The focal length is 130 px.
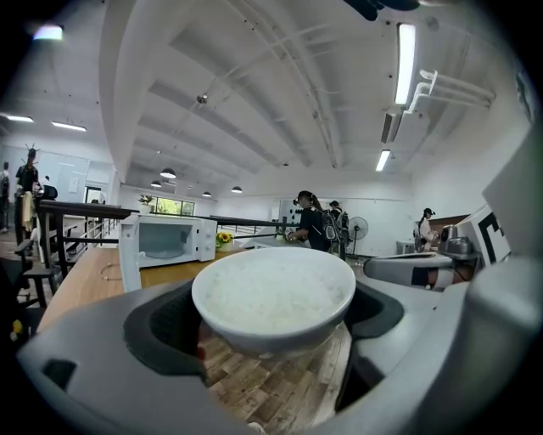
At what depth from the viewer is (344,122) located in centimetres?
249.8

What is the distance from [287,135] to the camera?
3.58 meters

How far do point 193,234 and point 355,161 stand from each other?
17.737 feet

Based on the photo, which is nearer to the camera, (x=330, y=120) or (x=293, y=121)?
(x=330, y=120)

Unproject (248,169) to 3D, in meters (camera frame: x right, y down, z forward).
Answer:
(-1.131, -2.353, 6.096)

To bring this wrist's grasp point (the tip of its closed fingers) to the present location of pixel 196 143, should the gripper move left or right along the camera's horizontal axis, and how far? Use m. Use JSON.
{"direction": "left", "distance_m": 2.758}

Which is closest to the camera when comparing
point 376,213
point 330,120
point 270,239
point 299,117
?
point 270,239

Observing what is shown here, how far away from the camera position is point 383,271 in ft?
0.39

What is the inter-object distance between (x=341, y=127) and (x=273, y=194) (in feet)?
13.08

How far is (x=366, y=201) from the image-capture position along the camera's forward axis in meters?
4.05

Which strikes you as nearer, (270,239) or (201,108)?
(270,239)

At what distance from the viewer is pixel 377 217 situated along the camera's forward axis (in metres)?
3.80

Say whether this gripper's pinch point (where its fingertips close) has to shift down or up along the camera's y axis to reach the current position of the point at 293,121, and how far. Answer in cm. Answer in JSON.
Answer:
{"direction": "up", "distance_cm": 261.8}

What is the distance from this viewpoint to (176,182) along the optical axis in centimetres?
567.8

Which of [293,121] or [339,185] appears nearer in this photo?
[293,121]

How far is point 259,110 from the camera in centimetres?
254.0

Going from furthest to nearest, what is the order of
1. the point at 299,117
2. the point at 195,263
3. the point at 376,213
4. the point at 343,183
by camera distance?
1. the point at 343,183
2. the point at 376,213
3. the point at 299,117
4. the point at 195,263

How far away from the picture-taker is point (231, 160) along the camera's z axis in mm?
5319

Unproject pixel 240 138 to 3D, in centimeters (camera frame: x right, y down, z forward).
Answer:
(-103.0, -263.9, 390.2)

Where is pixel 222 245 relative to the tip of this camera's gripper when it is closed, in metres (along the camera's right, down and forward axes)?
(-0.389, 0.168, 0.857)

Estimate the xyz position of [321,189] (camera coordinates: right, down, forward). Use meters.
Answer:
(2.041, -1.145, 4.999)

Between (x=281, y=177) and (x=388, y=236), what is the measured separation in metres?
5.04

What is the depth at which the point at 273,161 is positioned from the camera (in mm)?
5478

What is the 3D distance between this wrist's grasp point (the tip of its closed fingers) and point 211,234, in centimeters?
71.4

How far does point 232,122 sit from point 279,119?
1.44 metres

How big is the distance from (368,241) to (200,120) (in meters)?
6.73

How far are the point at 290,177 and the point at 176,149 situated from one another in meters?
5.07
